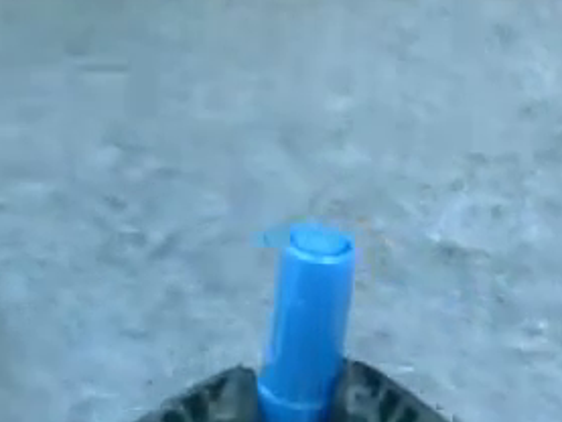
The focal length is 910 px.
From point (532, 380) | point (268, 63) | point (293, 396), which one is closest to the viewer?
point (293, 396)

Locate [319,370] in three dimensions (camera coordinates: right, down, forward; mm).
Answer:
(5, 21, 119)

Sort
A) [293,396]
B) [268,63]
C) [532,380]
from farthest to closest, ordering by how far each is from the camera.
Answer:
[268,63]
[532,380]
[293,396]

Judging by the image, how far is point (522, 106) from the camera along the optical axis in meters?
0.25

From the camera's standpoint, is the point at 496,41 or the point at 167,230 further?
the point at 167,230

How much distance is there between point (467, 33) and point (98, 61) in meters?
0.12

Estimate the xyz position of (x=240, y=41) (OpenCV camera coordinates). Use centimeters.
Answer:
(-1.2, -5.2, 28.2)

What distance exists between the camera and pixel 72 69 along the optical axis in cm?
30.4

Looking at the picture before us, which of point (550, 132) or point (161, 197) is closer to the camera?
point (550, 132)

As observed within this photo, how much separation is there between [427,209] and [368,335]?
0.130 ft

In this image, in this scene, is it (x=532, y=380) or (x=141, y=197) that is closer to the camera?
(x=532, y=380)

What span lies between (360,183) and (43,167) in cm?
10.9

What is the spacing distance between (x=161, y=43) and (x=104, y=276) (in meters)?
0.08

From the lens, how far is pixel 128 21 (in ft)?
0.97

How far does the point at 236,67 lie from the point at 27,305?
104mm

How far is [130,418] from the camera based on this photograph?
0.29 metres

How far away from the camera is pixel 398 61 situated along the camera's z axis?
0.26 meters

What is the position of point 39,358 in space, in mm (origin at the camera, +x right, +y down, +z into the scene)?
(-77, 47, 301)

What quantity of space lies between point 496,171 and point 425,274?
0.115 ft

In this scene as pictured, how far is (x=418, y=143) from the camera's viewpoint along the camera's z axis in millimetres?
258

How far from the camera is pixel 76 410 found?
29.4 cm

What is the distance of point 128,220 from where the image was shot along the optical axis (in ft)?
0.96

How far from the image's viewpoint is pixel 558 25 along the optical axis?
9.66 inches
